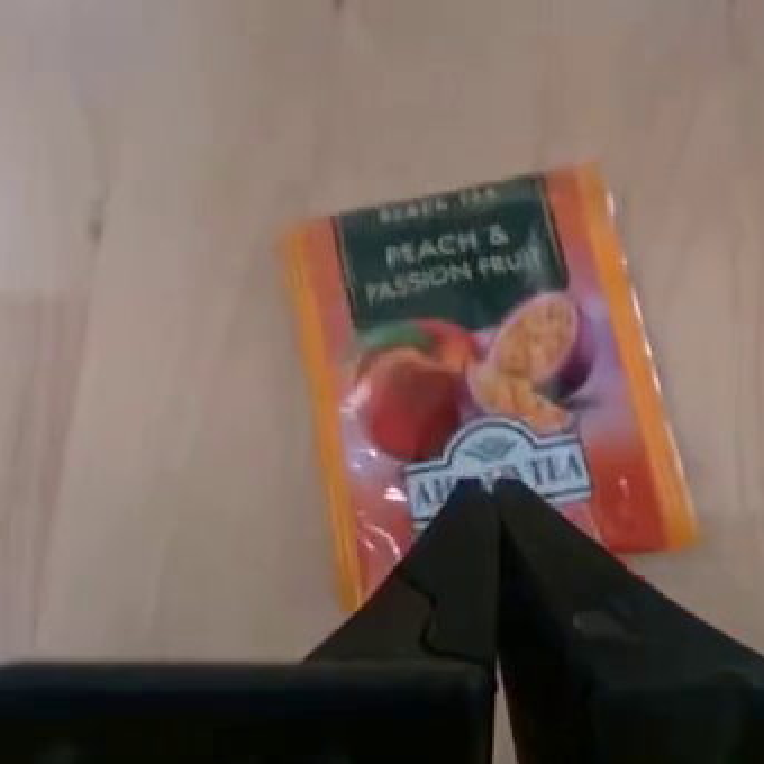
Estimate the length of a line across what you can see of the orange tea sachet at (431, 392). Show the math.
Real size ≈ 6.3 cm
Edge pixels: (313, 415), (647, 352)
Size in the image = √((647 − 313)² + (415 − 352)²) = 340 px
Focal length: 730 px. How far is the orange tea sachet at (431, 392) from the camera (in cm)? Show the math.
Depth = focal length × real size / size in the image = 730 × 6.3 / 340 = 13.5 cm
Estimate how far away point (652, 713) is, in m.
0.050
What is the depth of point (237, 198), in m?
0.157
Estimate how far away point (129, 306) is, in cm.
15.4
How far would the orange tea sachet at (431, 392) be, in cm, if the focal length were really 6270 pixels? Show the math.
Depth = focal length × real size / size in the image = 6270 × 6.3 / 340 = 116.2 cm
